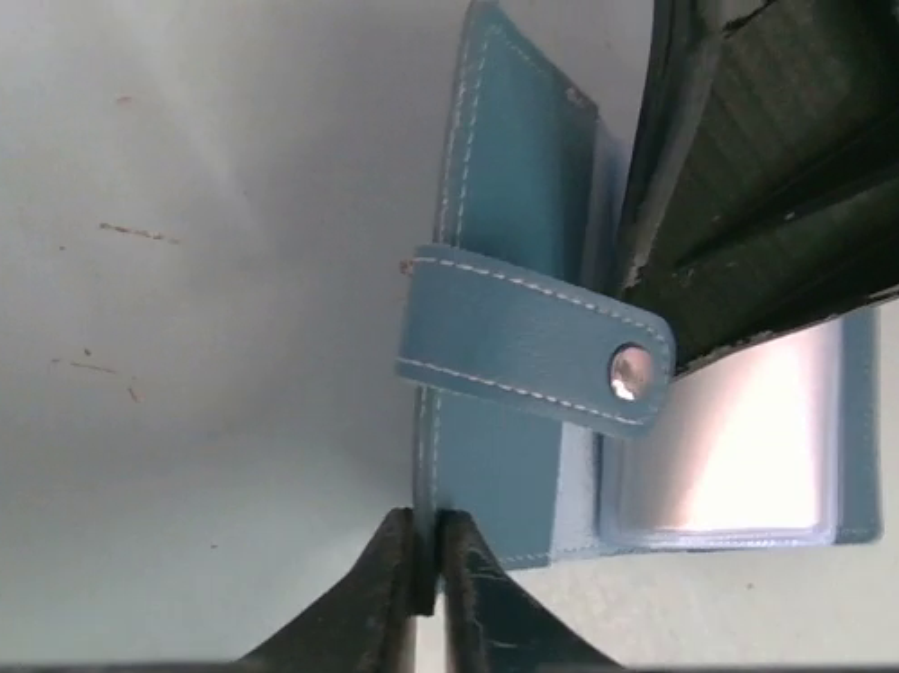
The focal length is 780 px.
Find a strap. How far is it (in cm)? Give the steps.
Pixel: (517, 332)
Opposite edges: (518, 407), (552, 278)
Apparent size = √((552 − 518)² + (407 − 278)²) = 133 px
Physical size ≈ 2.2 cm
Distance from the camera = focal length × physical size ÷ apparent size = 780 × 2.2 ÷ 133 = 12.9 cm
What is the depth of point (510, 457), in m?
0.165
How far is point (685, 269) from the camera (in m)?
0.148
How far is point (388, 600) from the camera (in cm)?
9.8
